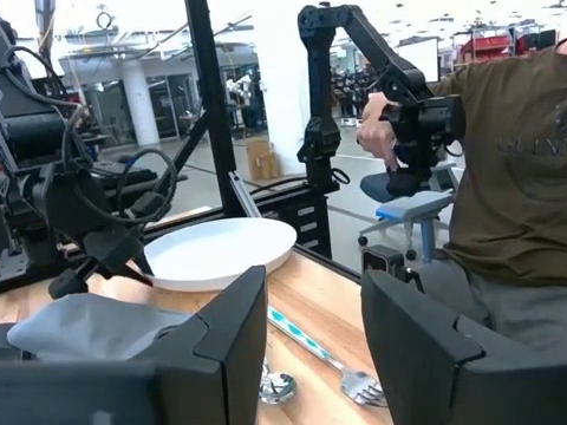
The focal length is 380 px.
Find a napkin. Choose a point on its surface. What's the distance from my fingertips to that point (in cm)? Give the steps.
Where the fingertips would meet: at (315, 282), depth ≈ 11.0 cm
Napkin: at (89, 326), depth ≈ 40.0 cm
Ahead = object depth - fingertip depth = 40.0 - 11.0 = 29.0 cm
Right of the fingertips ≈ -21.1 cm
Down from the fingertips ≈ 9.7 cm
Straight-line distance = √(ahead² + right² + down²) = √(29.0² + (-21.1)² + 9.7²) = 37.2 cm
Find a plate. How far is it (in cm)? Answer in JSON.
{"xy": [199, 257], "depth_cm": 64.5}
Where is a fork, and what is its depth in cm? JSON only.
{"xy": [362, 387], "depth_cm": 32.7}
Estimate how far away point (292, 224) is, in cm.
89.3
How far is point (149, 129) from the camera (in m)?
4.48
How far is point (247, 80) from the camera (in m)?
4.53
